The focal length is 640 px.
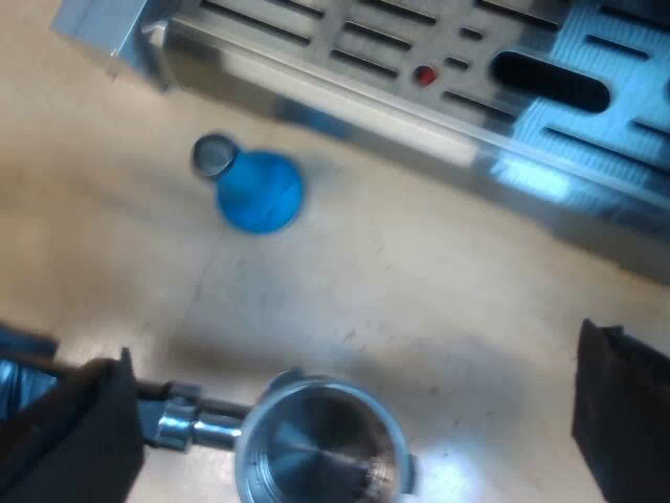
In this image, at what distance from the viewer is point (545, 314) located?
1.074 feet

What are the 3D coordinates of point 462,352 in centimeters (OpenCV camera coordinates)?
(6.1, 4.6, 33.2)

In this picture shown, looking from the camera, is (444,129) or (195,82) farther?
(195,82)

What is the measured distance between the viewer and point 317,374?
0.345m

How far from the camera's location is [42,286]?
0.392 metres

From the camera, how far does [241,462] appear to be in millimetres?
250

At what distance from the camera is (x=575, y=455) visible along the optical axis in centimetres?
31.1

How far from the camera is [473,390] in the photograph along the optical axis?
32.7 centimetres

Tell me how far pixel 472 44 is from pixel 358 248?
0.395 ft

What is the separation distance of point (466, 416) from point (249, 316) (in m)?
0.129

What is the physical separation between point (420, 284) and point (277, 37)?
14.8cm

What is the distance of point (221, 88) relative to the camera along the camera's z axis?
0.360 m

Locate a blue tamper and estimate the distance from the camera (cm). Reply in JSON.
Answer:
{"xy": [260, 191], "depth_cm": 34.0}

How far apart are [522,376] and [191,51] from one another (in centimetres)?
24.3

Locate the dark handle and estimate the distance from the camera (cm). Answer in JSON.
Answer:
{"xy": [154, 417], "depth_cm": 25.3}

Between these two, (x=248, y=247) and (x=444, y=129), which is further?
(x=248, y=247)

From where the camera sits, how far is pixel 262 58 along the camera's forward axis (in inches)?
12.94

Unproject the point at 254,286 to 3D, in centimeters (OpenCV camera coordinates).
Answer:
(-5.1, 1.3, 36.3)

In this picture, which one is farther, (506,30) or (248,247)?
(248,247)
